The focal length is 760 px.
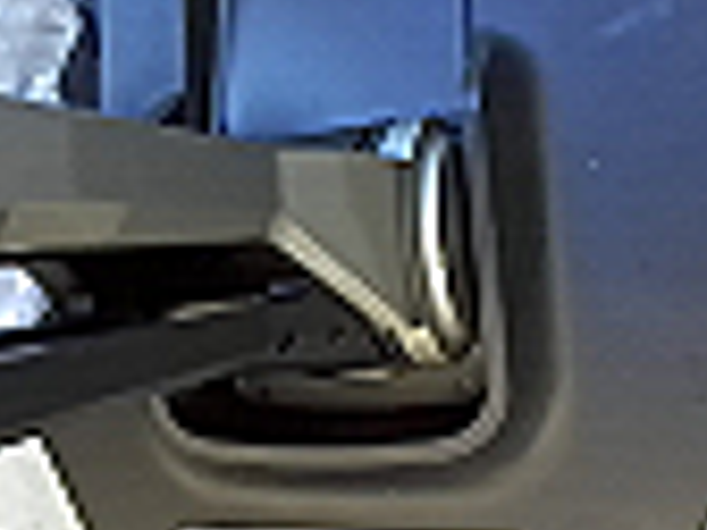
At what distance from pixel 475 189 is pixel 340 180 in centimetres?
8.6

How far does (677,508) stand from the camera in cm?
34.4

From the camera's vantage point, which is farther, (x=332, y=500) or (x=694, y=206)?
(x=332, y=500)

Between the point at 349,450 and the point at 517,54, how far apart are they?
22.1 cm

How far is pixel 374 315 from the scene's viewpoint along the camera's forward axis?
30.8cm

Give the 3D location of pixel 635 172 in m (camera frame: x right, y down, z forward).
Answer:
(0.137, -0.045, 0.359)

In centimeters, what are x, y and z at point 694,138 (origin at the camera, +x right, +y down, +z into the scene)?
(16.2, -6.0, 35.1)

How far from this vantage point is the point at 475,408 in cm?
37.4

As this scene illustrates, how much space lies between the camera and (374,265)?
0.30m

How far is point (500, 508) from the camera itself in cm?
37.4

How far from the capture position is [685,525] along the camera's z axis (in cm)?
34.3

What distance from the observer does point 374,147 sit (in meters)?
0.35

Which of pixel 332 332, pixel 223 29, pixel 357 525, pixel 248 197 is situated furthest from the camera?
pixel 223 29

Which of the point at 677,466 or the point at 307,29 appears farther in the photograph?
the point at 307,29

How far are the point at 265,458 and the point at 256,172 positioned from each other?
0.21 metres

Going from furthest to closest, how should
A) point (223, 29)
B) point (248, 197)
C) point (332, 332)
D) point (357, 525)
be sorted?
point (223, 29) → point (357, 525) → point (332, 332) → point (248, 197)

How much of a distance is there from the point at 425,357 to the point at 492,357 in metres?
0.04

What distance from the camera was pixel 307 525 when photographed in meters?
0.43

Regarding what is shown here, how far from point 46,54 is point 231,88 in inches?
6.40

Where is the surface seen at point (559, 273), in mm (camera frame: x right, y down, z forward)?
(101, 4, 367)

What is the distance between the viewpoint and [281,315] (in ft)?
0.94

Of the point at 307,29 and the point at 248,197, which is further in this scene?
the point at 307,29

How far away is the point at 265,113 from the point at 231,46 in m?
0.06
